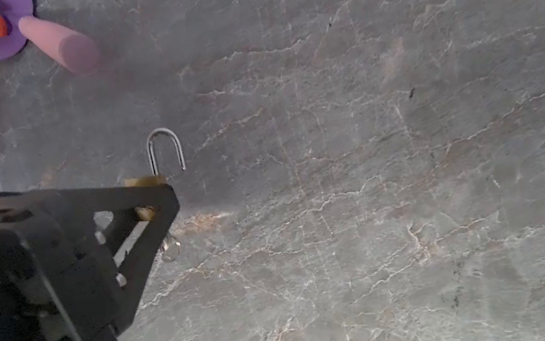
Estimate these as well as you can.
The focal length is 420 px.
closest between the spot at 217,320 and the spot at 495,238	spot at 495,238
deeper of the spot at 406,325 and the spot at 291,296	spot at 291,296
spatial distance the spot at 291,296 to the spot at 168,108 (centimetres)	16
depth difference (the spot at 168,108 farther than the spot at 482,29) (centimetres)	11
